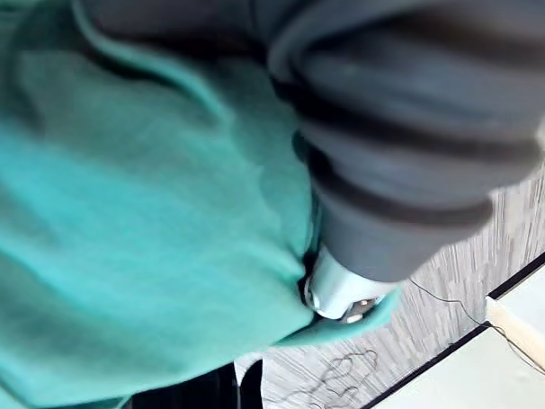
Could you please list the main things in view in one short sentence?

In view are a teal cloth, a dark grey ribbed part with a silvery tip, a grey streaked floor, thin dark cables and some pale panels with dark edges.

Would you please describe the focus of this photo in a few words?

Rather soft and blurry

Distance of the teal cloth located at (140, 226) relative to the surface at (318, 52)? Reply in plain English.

~4.7 cm

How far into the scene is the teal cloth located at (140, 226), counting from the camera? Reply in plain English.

Roughly 5.6 cm.

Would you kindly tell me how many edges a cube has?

A cube has 12 edges.

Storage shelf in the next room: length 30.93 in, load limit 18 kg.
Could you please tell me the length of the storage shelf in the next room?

30.93 in

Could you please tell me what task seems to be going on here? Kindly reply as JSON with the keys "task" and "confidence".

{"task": "gripping or handling a piece of fabric", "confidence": "medium"}

